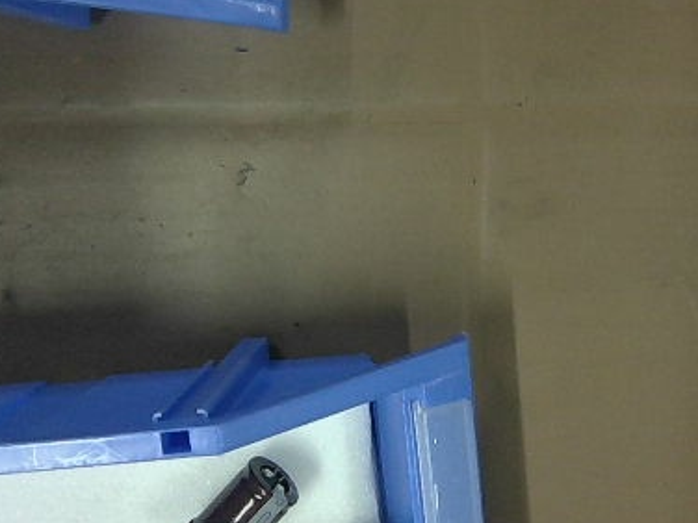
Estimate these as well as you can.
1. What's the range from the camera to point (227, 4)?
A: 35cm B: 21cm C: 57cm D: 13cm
A
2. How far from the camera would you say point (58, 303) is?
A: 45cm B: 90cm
A
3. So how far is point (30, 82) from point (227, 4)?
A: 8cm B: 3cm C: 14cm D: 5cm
C
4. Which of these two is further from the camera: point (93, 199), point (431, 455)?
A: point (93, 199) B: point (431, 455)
A
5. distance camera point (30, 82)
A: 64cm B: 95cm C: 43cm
C
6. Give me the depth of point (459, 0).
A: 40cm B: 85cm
A
